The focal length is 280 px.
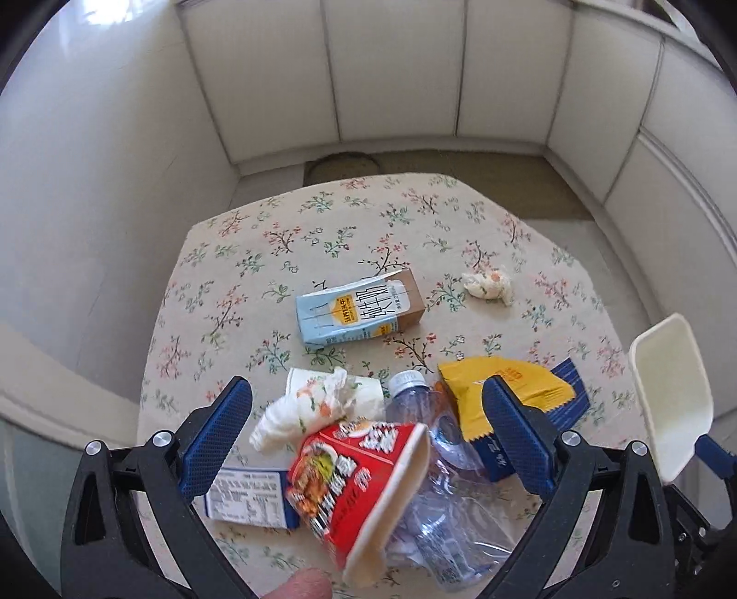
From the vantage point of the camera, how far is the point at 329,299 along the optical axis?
272 millimetres

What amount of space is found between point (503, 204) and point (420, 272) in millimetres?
625

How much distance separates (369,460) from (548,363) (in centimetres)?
22.6

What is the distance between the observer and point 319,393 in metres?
0.197

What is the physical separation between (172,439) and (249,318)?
0.255 m

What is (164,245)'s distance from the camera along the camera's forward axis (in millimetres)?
510

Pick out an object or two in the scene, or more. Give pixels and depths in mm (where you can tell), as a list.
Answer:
- blue-and-white carton (249, 502): 189 mm
- yellow wrapper (470, 390): 181 mm
- paper cup (364, 392): 214 mm
- small tissue wad (488, 286): 286 mm
- crushed clear bottle (442, 479)
- red noodle cup (359, 489): 131 mm

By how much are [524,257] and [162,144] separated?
2.528 feet

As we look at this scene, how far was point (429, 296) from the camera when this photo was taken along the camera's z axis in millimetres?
308

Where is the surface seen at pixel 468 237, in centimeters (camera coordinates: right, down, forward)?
(13.2, -8.4, 35.3)

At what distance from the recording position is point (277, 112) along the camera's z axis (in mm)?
713

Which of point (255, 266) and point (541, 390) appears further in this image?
point (255, 266)

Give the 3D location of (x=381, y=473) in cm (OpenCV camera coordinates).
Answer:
(0.7, 9.2, 13.2)

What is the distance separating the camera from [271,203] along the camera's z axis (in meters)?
0.390

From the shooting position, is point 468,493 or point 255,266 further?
point 255,266

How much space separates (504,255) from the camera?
1.097 feet

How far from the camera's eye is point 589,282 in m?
0.309

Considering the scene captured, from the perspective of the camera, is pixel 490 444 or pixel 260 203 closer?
pixel 490 444
